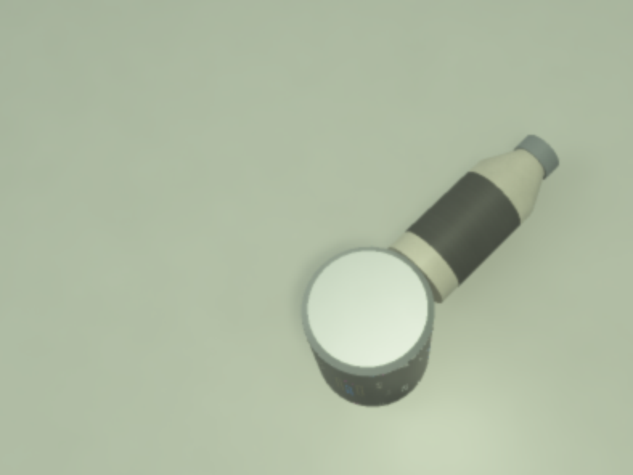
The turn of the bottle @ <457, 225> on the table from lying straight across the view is 43°.
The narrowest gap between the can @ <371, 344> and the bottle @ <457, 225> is 14 mm.
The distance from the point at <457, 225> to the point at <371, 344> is 121 mm.
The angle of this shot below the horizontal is 69°.
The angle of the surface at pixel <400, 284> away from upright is 90°.
